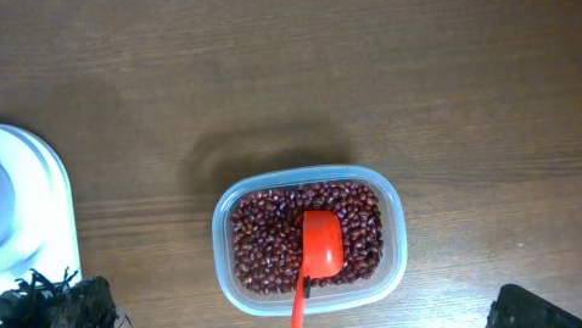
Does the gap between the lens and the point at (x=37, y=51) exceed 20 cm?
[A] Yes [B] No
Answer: A
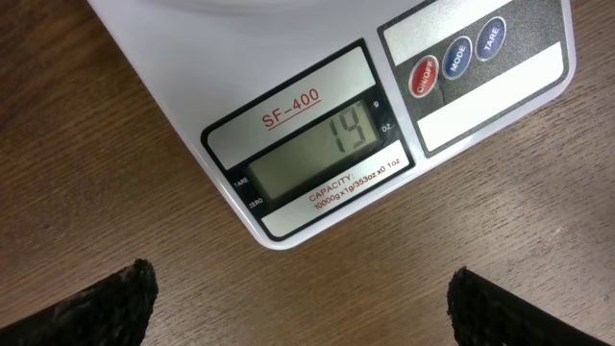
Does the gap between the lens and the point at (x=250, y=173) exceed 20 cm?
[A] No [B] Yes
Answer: A
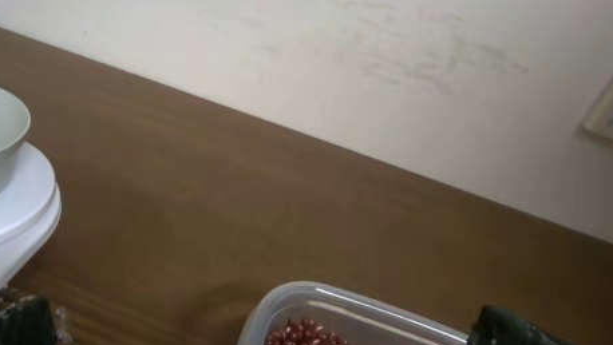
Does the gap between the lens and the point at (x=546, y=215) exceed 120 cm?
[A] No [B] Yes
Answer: A
